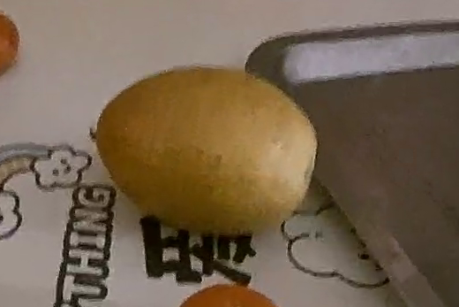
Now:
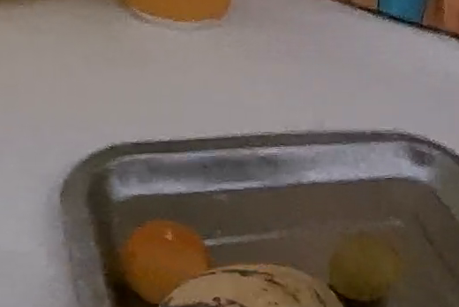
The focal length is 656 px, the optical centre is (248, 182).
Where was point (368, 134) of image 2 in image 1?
out of view
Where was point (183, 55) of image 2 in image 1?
out of view
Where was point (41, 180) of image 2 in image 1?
hidden
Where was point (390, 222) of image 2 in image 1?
out of view
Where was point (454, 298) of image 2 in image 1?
out of view
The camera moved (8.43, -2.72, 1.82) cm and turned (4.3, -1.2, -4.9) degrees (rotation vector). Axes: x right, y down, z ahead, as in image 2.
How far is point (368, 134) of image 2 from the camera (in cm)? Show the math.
Same point in image 1: out of view, so can't triangulate
Depth by eye: about 33.2 cm
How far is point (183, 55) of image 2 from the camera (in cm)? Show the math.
Same point in image 1: out of view, so can't triangulate
Depth by eye: about 39.7 cm
